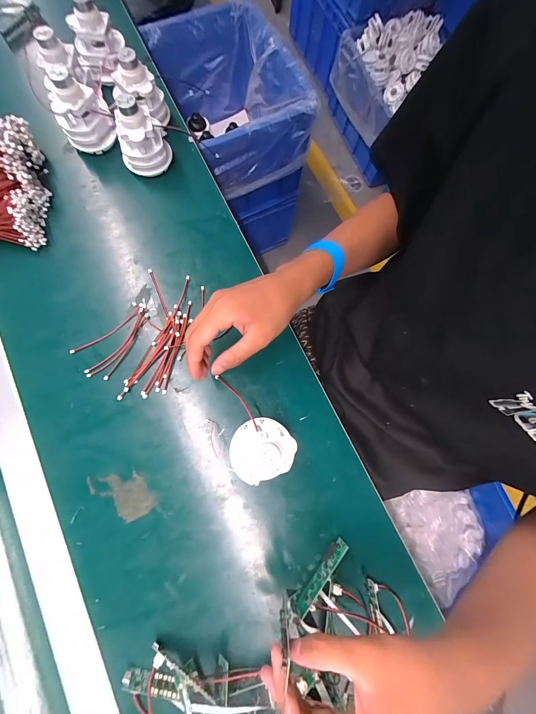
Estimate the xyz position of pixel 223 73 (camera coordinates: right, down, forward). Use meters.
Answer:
(-0.147, -0.944, 0.936)

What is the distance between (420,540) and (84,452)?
94.3cm

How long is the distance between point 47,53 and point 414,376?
626mm

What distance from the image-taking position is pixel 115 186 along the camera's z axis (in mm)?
417

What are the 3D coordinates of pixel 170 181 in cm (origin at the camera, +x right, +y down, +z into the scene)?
(-15.1, -27.2, 43.4)

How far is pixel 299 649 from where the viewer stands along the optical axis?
22.2 centimetres

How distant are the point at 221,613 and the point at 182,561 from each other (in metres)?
0.068

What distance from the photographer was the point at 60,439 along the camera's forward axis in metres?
0.334

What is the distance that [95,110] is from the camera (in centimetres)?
40.2

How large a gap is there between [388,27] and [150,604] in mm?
1903

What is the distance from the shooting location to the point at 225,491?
33.7cm

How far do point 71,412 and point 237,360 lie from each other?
0.747ft

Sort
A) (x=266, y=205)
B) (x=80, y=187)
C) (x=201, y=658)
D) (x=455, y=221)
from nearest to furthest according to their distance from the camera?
(x=455, y=221), (x=201, y=658), (x=80, y=187), (x=266, y=205)

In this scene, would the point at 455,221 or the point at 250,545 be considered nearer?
the point at 455,221

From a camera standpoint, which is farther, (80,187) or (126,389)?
(80,187)

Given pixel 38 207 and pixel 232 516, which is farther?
pixel 38 207

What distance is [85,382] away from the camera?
1.152 ft

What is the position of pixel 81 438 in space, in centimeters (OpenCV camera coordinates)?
(-22.4, 9.9, 33.8)

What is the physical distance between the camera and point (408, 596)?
0.326 meters

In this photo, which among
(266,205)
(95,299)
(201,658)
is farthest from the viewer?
(266,205)

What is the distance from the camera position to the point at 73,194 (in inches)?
16.58

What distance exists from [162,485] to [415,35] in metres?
1.761

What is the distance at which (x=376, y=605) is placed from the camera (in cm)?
31.0
